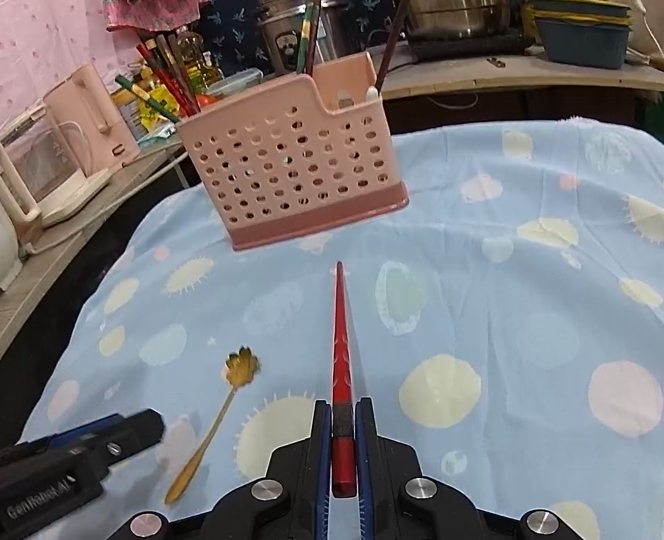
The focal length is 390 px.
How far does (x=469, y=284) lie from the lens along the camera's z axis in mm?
260

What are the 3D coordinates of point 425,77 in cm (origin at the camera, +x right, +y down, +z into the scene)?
(16.9, -36.4, 65.7)

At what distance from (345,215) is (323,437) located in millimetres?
289

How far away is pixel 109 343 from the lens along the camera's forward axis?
13.57 inches

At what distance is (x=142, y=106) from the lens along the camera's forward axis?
89.1 cm

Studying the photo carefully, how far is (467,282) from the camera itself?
262mm

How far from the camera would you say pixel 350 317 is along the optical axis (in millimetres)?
272

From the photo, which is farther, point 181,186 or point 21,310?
point 181,186

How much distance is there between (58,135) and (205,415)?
0.660 meters

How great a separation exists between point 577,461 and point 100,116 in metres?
0.860

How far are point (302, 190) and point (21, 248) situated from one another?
52.3cm

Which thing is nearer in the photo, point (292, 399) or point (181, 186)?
point (292, 399)

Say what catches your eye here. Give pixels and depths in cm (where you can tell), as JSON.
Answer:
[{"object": "red chopstick", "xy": [341, 335]}, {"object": "white appliance", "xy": [46, 177], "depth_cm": 77.6}, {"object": "blue basin", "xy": [583, 41], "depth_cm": 53.6}, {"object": "pink perforated utensil holder", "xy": [292, 171], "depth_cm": 34.5}, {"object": "counter", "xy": [532, 73], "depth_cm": 57.4}]

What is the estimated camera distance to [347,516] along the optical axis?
0.164m

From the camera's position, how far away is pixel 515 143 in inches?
14.50

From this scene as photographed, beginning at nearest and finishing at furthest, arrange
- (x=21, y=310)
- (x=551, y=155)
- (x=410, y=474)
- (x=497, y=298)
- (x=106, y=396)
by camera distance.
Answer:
(x=410, y=474)
(x=497, y=298)
(x=106, y=396)
(x=551, y=155)
(x=21, y=310)

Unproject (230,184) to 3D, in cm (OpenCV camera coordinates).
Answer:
(-9.5, -8.2, 35.8)

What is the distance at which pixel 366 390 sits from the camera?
222mm
